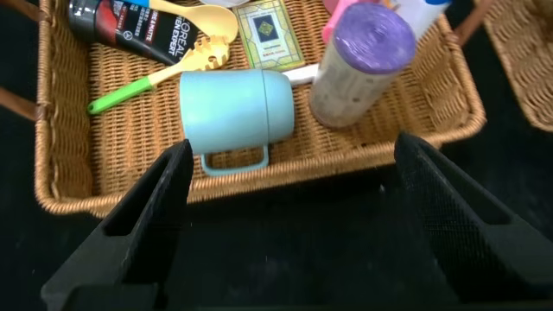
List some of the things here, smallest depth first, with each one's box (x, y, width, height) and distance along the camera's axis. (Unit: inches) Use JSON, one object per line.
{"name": "purple lid container", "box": [333, 3, 83, 71], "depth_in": 8.2}
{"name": "light blue mug", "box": [180, 69, 115, 107], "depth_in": 9.3}
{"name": "wicker basket", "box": [35, 0, 450, 216], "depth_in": 11.3}
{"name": "wicker basket", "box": [484, 0, 69, 132], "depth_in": 12.4}
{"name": "white plastic handle", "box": [283, 63, 36, 23], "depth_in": 12.5}
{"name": "black bottle", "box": [68, 0, 130, 65], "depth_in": 12.6}
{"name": "yellow spoon", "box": [88, 36, 142, 78], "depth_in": 12.8}
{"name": "yellow spoon", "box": [125, 0, 113, 43], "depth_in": 13.0}
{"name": "green yellow card box", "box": [233, 0, 72, 71], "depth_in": 13.5}

